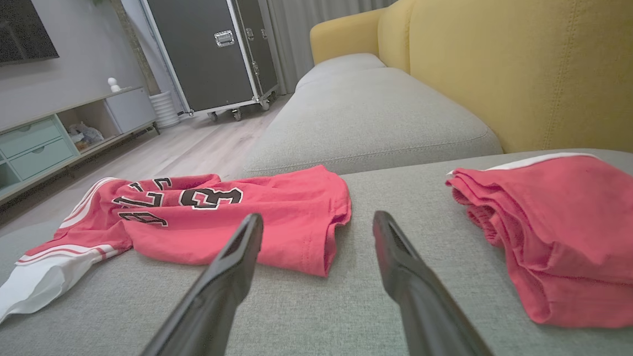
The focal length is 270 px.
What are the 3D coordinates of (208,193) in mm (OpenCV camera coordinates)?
(-141, 20, 352)

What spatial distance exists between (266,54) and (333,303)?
3.144 m

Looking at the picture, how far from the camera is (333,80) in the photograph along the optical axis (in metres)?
1.242

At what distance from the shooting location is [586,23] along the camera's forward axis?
376 mm

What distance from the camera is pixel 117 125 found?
231.0 centimetres

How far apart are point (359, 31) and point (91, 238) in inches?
101.60

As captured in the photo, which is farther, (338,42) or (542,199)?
(338,42)

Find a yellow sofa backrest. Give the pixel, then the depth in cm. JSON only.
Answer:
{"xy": [511, 62], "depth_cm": 50.7}

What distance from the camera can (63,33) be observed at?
89.61 inches

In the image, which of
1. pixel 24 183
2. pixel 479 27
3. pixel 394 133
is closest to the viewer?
pixel 394 133

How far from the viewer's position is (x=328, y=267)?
20.6cm

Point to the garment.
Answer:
(226, 227)

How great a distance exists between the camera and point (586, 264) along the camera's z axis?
0.449 feet

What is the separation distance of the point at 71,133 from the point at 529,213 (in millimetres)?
2877

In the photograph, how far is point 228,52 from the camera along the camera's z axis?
236.5 centimetres

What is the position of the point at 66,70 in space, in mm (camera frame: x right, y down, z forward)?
(-2116, -914, 2270)

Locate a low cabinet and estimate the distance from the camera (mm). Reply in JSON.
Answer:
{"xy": [32, 139], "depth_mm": 1654}

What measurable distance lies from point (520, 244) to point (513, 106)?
0.456 metres

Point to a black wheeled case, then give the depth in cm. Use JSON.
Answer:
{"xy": [208, 40], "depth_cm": 233.3}

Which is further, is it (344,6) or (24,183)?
(344,6)

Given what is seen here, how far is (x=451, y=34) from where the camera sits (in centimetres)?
80.6
